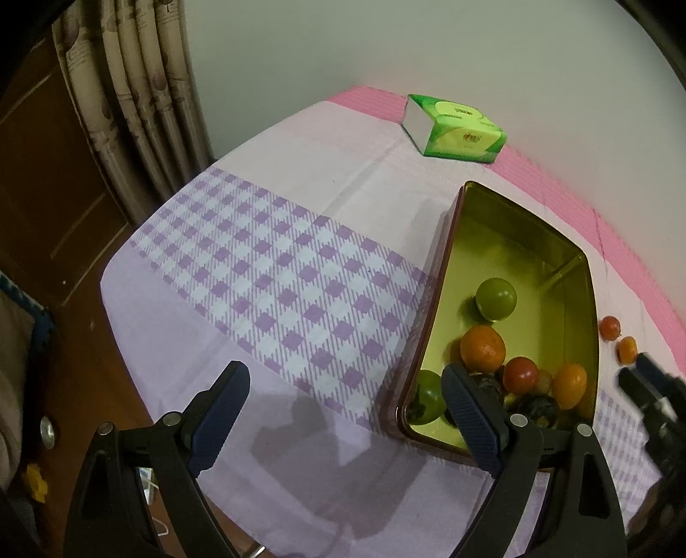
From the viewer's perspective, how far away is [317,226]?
0.776 feet

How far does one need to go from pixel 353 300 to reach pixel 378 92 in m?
0.472

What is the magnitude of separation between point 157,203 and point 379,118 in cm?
93.0

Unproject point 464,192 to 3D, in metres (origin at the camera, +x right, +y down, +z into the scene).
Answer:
(0.122, -0.098, 0.233)

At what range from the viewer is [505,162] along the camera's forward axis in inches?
13.82

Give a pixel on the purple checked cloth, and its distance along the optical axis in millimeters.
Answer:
(275, 274), 210 millimeters

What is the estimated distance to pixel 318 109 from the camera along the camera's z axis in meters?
0.360

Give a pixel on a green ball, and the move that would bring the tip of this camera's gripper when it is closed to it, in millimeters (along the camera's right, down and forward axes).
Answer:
(496, 297), offset (122, -29, 54)

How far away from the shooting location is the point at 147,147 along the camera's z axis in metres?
0.614

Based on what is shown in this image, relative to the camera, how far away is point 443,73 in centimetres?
34.3

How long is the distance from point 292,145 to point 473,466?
392 millimetres

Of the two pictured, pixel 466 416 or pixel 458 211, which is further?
pixel 458 211

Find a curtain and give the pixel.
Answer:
(128, 107)

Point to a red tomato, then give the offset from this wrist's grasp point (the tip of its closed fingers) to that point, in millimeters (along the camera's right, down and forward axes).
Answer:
(519, 375), offset (132, 29, 27)

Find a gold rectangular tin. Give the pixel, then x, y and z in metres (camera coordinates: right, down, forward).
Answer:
[518,257], at (0.195, -0.036, 0.246)

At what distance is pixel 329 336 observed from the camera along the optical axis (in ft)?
0.624

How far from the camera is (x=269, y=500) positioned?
13.1cm

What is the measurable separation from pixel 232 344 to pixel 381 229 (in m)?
0.165

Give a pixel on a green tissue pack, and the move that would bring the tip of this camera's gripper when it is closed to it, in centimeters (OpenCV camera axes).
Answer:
(455, 130), offset (14.7, -24.4, 14.8)

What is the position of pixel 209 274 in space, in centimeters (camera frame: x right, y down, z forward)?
(-11.5, -1.3, 20.5)

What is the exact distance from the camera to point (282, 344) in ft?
0.609

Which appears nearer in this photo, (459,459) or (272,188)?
(459,459)
